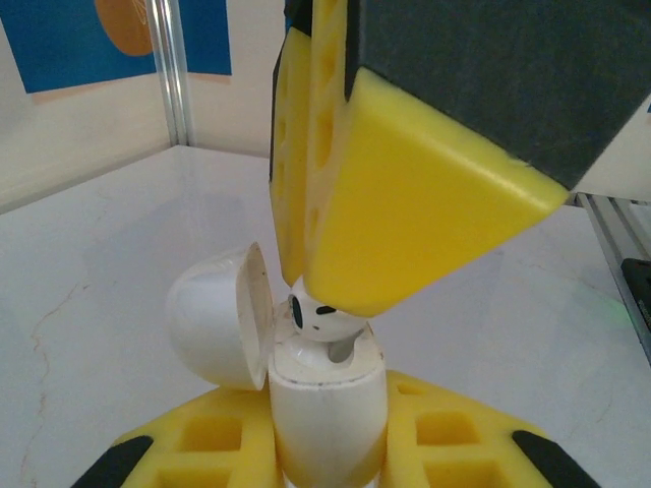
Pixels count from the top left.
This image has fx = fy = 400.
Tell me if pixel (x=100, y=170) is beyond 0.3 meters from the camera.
Yes.

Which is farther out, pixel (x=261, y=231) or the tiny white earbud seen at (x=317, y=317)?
Pixel (x=261, y=231).

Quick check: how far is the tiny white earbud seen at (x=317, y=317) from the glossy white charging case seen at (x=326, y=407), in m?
0.015 meters.

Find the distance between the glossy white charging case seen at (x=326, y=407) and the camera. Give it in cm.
6.0 centimeters.

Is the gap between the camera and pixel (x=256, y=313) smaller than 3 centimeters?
No.

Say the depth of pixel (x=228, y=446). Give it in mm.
69 millimeters.

